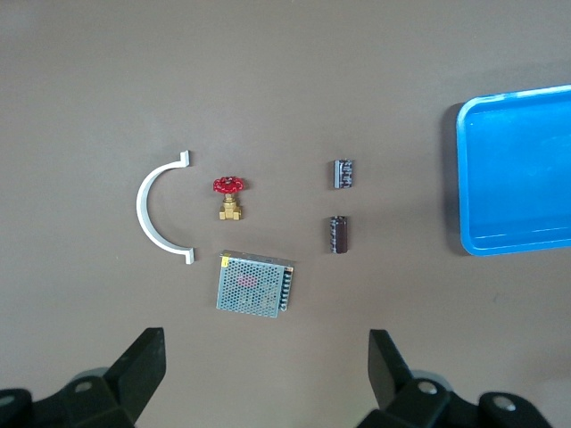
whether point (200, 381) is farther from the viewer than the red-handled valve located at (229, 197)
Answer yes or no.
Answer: yes
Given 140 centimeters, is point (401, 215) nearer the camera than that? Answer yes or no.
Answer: yes
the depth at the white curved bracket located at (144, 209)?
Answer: 61.6 centimeters
